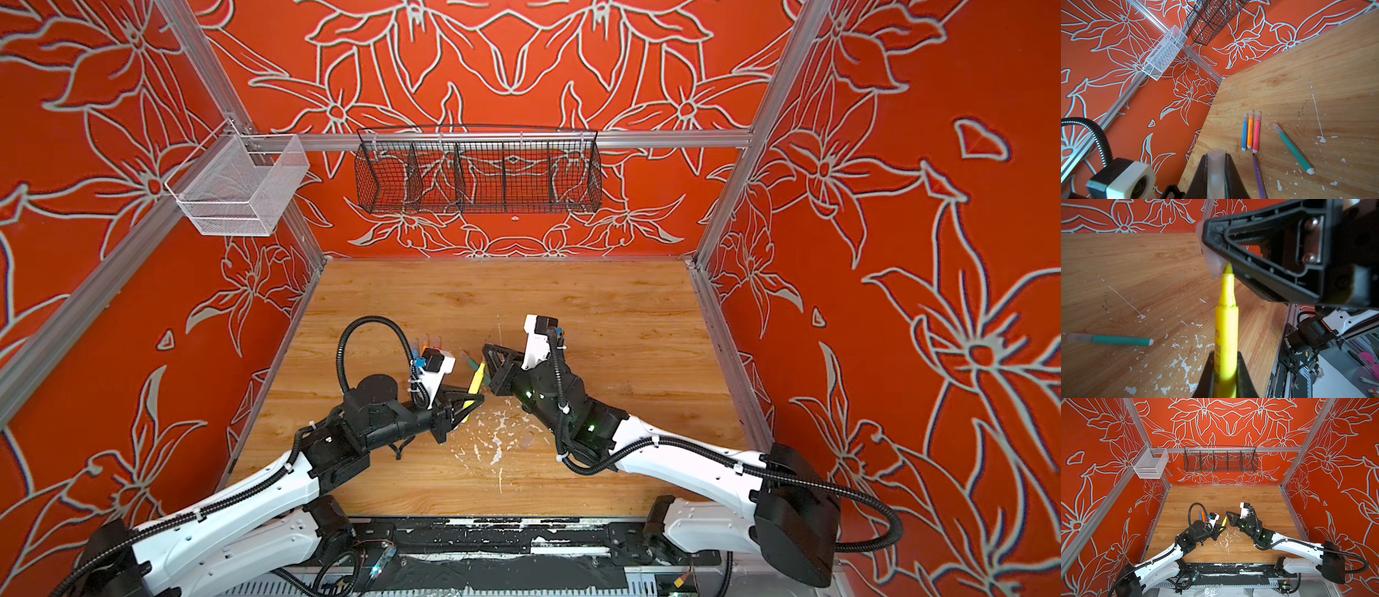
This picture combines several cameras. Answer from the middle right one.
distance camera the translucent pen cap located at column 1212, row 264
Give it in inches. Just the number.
3.1
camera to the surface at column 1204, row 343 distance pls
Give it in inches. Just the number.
11.7
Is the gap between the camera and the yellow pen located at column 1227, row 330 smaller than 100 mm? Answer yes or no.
yes
